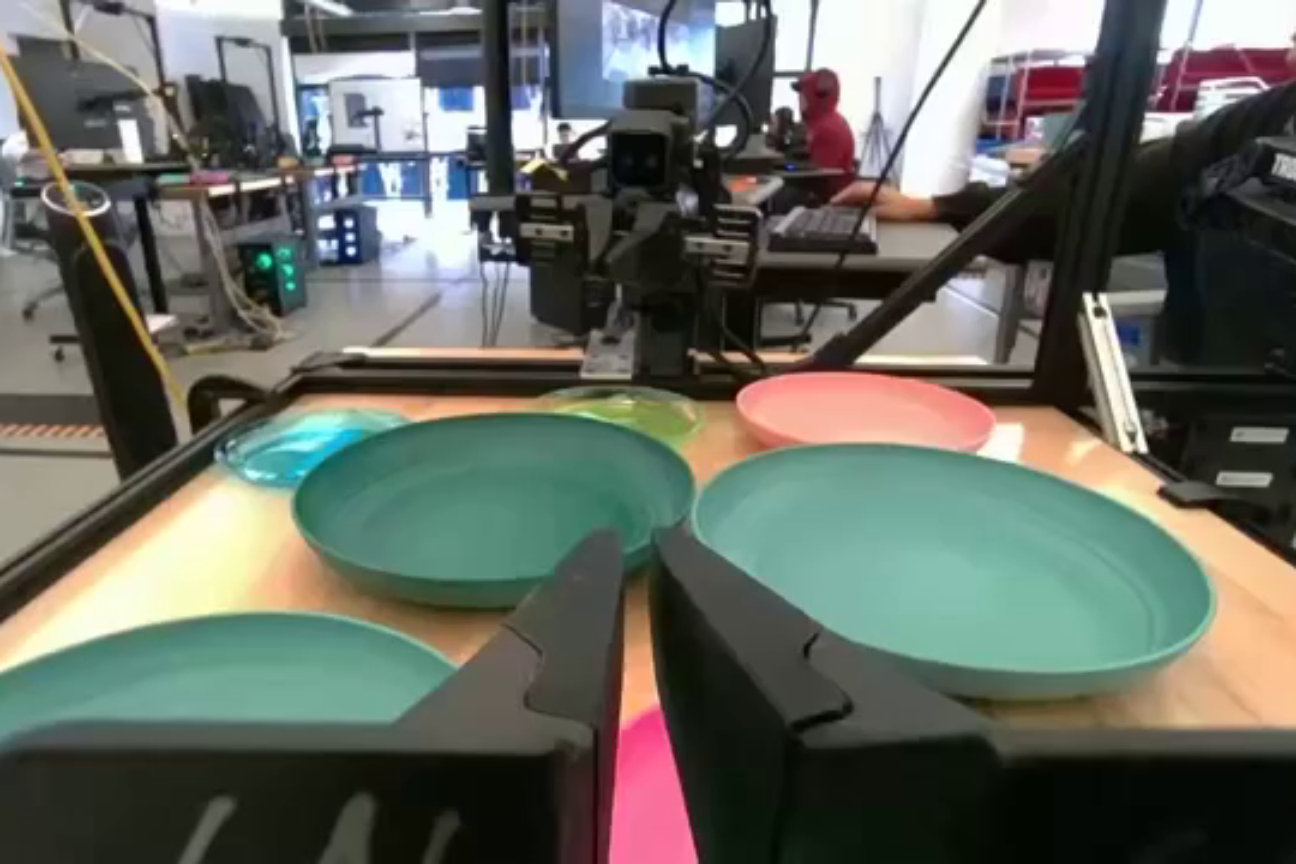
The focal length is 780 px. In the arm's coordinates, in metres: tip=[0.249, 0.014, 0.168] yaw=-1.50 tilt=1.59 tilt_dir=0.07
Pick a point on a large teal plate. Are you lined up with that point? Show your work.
Large teal plate: at (973, 565)
Going straight down, the gripper lands: below the picture
Gap right in the picture ≈ 0.224 m
Gap up in the picture ≈ 0.305 m
Picture right, in the arm's axes = (cos(yaw), sin(yaw)) = (cos(-1.50), sin(-1.50)) = (0.071, -0.997)
Picture up, in the arm's axes = (-sin(yaw), cos(yaw)) = (0.997, 0.071)
Move = gap right * picture right + gap up * picture up = 0.224 * (0.071, -0.997) + 0.305 * (0.997, 0.071) = (0.320, -0.202) m
New position = tip + move = (0.249, 0.014) + (0.320, -0.202) = (0.569, -0.188) m
Distance to move = sqrt(0.320^2 + (-0.202)^2) = 0.378 m
Lined up (within 0.02 m)? 0.378 >= 0.02, so no
